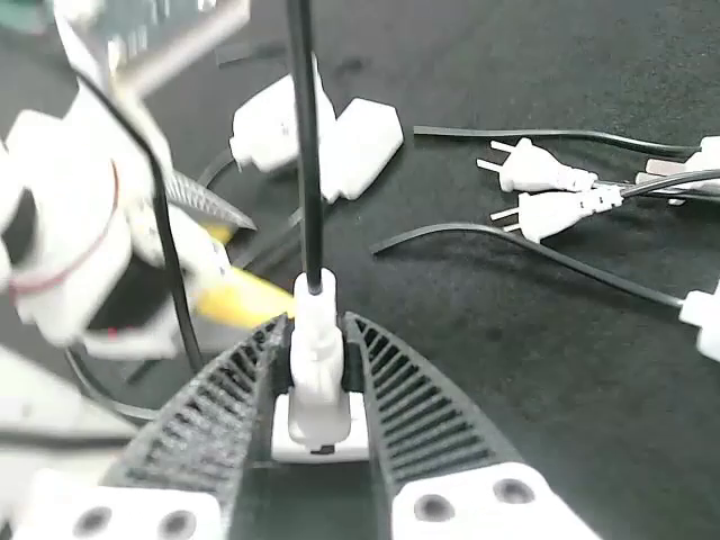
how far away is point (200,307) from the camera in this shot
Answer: 180 millimeters
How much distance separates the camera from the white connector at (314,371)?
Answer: 115 millimeters
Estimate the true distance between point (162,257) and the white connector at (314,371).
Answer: 77 millimeters
